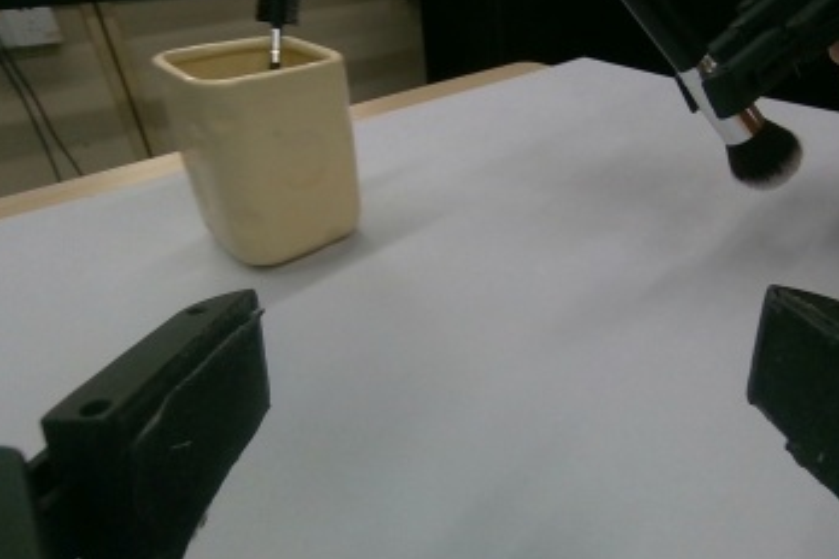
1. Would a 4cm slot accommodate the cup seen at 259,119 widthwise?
no
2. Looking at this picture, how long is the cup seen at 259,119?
13.5cm
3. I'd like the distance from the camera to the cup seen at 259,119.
25.4cm
